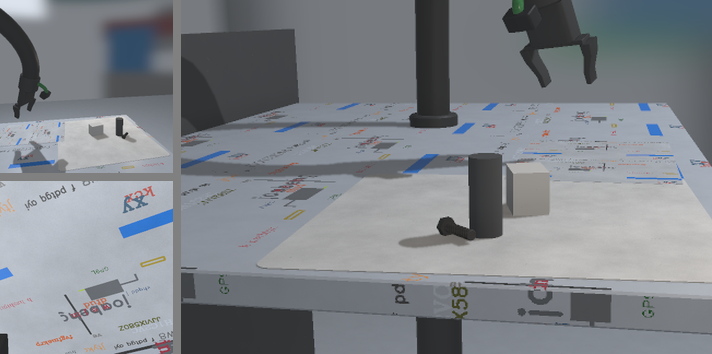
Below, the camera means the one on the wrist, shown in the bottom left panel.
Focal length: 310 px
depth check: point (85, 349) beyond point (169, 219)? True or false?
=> True
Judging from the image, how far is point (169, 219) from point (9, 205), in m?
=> About 0.105 m apart.
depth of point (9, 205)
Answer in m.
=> 0.202 m.
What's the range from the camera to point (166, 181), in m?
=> The camera is 0.186 m from point (166, 181).
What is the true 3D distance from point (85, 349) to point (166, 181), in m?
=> That's roughly 0.172 m.
